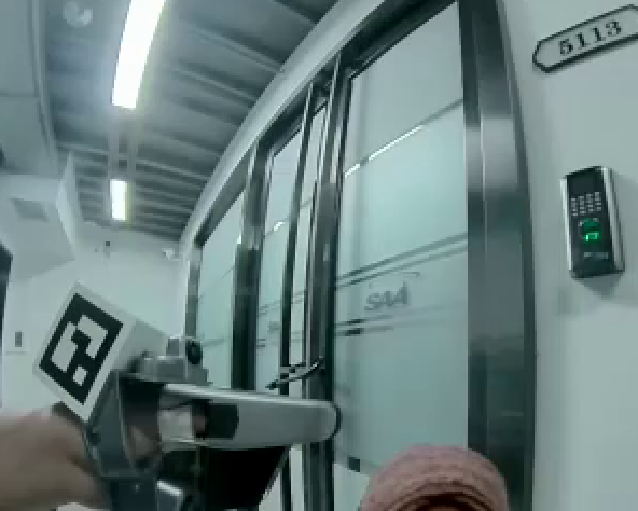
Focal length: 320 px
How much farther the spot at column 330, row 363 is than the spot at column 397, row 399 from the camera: 31.8 cm.
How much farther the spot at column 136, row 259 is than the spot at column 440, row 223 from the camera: 399.9 cm.
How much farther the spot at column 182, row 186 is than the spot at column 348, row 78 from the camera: 280.5 cm.
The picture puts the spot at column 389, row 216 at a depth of 103.1 cm.
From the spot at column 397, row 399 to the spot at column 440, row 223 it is 49.0 cm.
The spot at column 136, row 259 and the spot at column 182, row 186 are 131.6 cm apart.
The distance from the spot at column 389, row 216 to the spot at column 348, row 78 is 90.0 cm.
